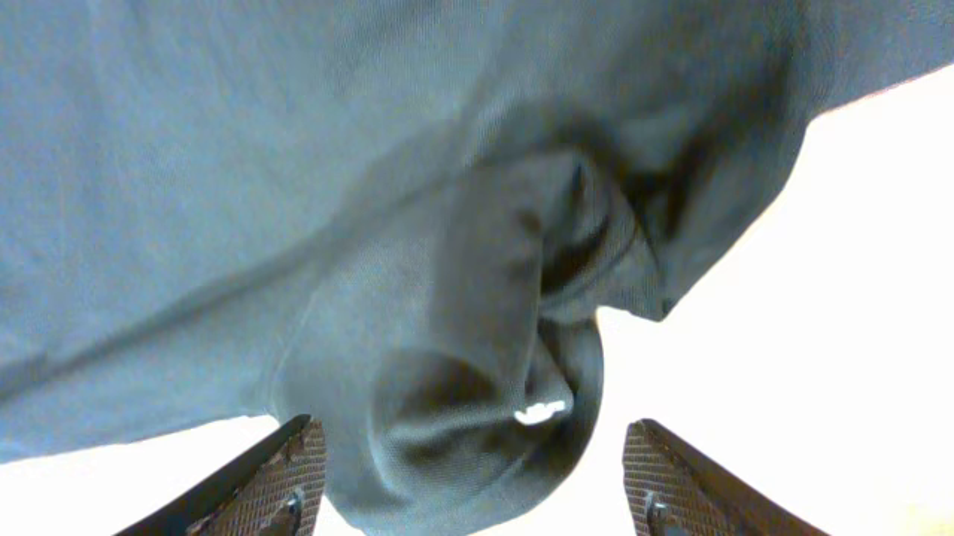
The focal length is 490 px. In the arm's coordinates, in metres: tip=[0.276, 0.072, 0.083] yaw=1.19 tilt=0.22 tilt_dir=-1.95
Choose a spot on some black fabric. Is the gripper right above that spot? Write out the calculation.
Black fabric: at (343, 192)
Where the gripper would land: (527, 267)
Gap right in the image ≈ -0.073 m
Gap up in the image ≈ 0.019 m
Image right, in the arm's axes = (cos(yaw), sin(yaw)) = (cos(1.19), sin(1.19)) = (0.372, 0.928)
Image up, in the arm's axes = (-sin(yaw), cos(yaw)) = (-0.928, 0.372)
Move = gap right × image right + gap up × image up = -0.073 × (0.372, 0.928) + 0.019 × (-0.928, 0.372) = (-0.045, -0.061) m
Target = tip + move = (0.276, 0.072) + (-0.045, -0.061) = (0.231, 0.011) m
Length of the move = √((-0.045)² + (-0.061)²) = 0.076 m
Lined up (within 0.02 m)? 0.076 ≥ 0.02, so no
